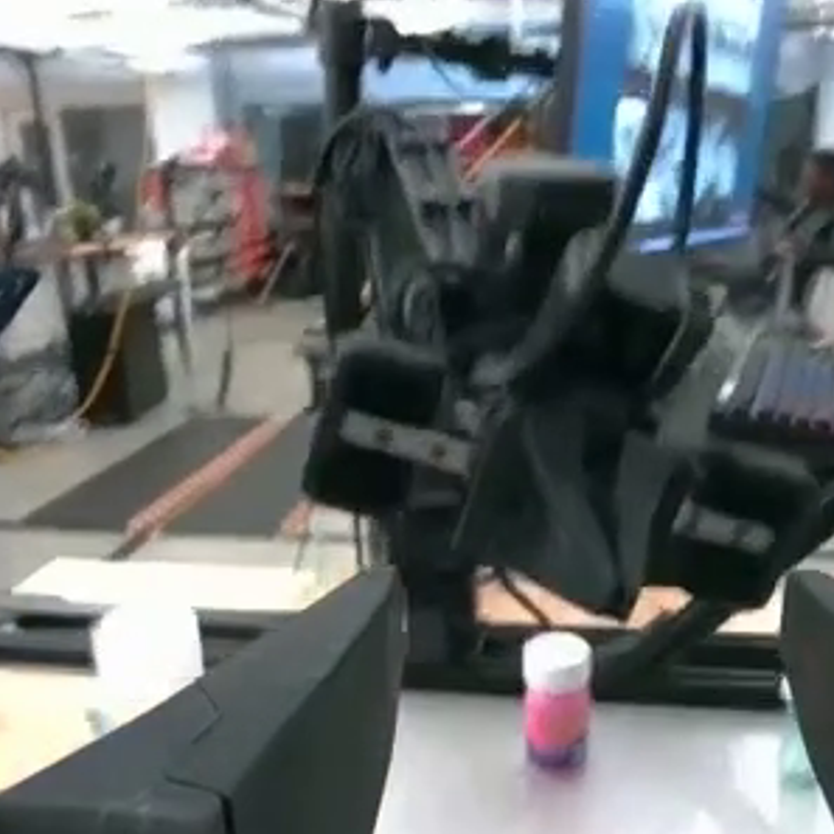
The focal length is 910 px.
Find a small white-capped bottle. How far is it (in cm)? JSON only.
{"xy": [557, 700], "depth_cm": 52.0}
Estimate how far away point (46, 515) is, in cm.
307.9
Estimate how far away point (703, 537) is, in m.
0.348
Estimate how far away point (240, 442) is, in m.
3.857
